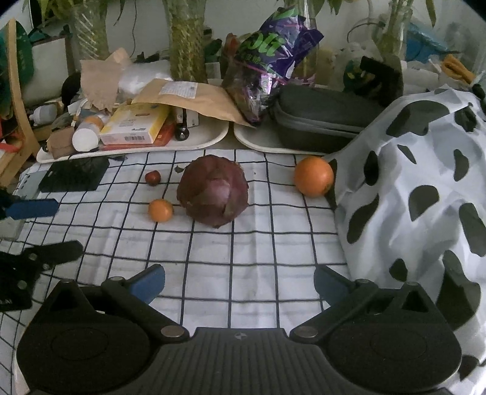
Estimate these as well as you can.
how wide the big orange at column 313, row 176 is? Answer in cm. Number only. 5.1
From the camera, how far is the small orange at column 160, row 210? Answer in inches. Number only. 9.9
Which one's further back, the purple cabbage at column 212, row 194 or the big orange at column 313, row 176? big orange
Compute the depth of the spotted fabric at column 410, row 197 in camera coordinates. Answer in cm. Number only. 19.9
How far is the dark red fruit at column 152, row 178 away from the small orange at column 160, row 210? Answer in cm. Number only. 6.6
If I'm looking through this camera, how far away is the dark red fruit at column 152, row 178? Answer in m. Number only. 0.293
